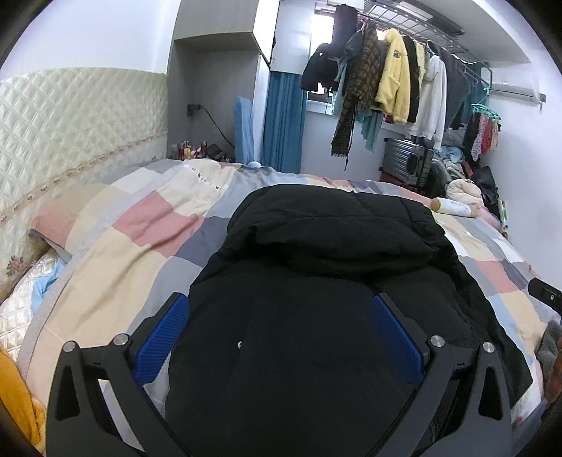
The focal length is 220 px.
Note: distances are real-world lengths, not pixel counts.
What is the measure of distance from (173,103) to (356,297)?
4.210 ft

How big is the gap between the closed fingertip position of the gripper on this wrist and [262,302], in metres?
0.166

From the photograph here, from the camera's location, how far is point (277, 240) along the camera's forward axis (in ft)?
1.039

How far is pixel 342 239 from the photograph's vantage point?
31.8 centimetres

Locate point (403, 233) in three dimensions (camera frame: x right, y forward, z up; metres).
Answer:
(0.219, 0.335, -0.003)

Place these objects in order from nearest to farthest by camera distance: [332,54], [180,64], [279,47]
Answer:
[180,64] < [332,54] < [279,47]

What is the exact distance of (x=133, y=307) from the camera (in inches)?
10.20

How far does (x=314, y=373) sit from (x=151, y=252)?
36.4 cm

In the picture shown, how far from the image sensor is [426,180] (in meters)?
1.710

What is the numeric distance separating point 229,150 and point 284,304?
4.280 feet

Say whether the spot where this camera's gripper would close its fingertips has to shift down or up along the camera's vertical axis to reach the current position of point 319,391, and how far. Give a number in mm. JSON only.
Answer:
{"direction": "down", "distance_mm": 121}

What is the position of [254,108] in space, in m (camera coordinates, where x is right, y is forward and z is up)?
(-0.164, 1.293, 0.834)

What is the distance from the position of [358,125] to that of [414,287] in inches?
85.81

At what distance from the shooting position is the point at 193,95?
1.177 m

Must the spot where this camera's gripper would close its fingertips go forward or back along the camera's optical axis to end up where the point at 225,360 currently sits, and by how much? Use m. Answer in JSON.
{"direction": "forward", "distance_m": 0.063}

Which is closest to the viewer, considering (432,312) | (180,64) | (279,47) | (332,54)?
(432,312)

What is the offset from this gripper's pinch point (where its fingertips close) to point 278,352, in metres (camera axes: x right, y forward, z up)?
(0.000, 0.080, -0.098)

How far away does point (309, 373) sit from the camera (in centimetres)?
18.5

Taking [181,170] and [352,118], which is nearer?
[181,170]

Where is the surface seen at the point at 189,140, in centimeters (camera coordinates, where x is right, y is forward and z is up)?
(-62.0, 132.6, 63.2)

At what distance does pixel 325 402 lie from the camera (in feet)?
0.503

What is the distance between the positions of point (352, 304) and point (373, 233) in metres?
0.118

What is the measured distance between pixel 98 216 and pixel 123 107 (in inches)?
20.49

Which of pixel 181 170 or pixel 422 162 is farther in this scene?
pixel 422 162

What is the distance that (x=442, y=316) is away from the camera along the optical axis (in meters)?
0.263

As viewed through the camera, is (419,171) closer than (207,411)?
No

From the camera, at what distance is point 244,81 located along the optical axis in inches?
45.41
